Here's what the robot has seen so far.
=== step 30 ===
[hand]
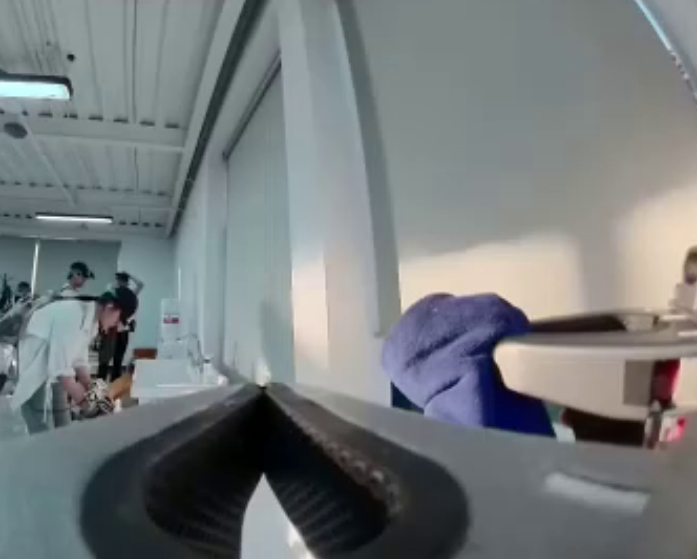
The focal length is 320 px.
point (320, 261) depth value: 0.87 m
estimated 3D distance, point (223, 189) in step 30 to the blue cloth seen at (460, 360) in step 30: 2.65 m
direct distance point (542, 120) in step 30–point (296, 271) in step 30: 0.75 m
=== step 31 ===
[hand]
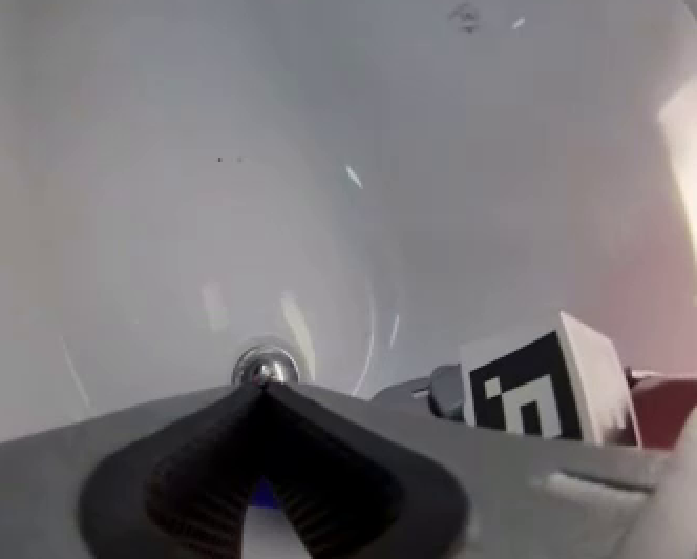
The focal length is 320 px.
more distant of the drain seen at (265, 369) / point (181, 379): The drain seen at (265, 369)
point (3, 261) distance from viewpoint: 0.18 m
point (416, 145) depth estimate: 0.35 m
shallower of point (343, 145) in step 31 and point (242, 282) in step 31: Point (242, 282) in step 31
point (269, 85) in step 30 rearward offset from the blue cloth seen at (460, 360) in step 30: 1.51 m
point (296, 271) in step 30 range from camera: 0.99 m
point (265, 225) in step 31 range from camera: 0.32 m
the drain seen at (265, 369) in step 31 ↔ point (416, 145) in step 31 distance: 0.29 m
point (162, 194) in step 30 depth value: 3.79 m
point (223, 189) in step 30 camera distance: 2.45 m
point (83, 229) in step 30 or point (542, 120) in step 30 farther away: Point (83, 229) in step 30
